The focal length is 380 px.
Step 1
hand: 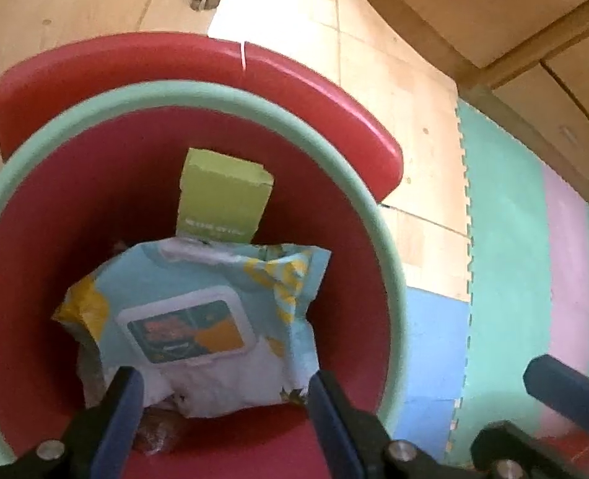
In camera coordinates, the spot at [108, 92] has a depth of 16.5 cm.
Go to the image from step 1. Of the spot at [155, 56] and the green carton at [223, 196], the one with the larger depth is the green carton at [223, 196].
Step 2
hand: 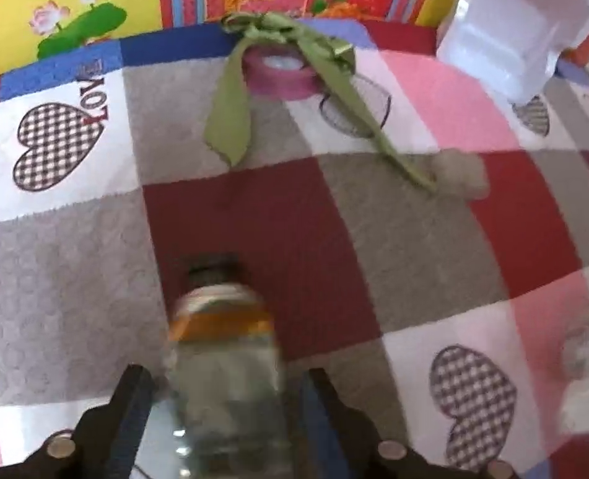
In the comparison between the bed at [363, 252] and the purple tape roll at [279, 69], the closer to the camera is the bed.
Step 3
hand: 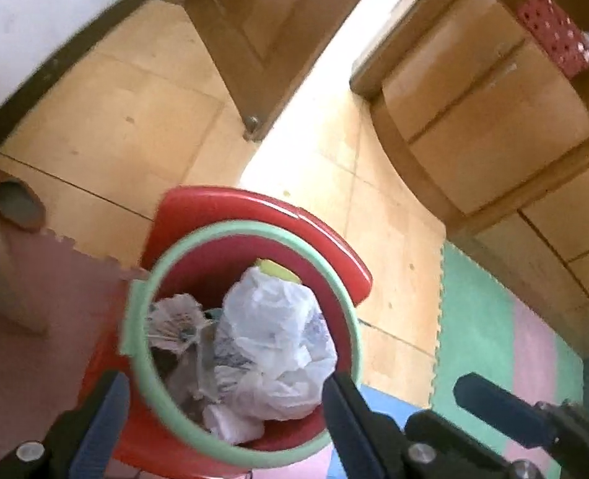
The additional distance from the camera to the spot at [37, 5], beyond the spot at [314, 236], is 16.3 cm.
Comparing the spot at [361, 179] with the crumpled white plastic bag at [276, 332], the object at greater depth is the spot at [361, 179].
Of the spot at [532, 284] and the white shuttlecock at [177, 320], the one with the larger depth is the spot at [532, 284].
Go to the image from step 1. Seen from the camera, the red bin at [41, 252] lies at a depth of 19.9 cm.
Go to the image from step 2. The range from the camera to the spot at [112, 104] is 16.0 cm.
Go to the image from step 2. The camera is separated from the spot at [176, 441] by 10.7 cm.
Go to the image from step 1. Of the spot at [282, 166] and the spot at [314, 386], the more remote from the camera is the spot at [282, 166].
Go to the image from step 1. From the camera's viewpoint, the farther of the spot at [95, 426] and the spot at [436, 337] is the spot at [436, 337].
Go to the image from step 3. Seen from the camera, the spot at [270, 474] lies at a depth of 74.2 cm.
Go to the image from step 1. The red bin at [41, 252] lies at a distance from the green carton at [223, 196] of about 12.2 cm.
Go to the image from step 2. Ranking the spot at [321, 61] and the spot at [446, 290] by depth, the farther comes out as the spot at [321, 61].
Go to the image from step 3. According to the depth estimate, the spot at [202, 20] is 121.5 cm from the camera.
